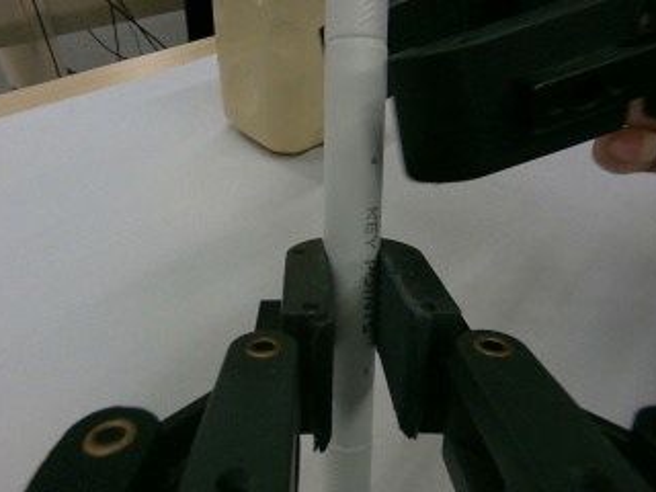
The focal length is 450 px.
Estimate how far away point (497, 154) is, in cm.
7.9
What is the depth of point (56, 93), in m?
0.429
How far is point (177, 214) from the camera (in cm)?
27.2
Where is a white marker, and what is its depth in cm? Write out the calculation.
Pixel: (353, 206)
Opposite edges: (324, 245), (378, 246)
Size in pixels = √((378 - 324)² + (246 - 245)²) = 54 px
Actual size ≈ 1.1 cm
Distance = focal length · actual size / size in pixels = 450 · 1.1 / 54 = 9.2 cm
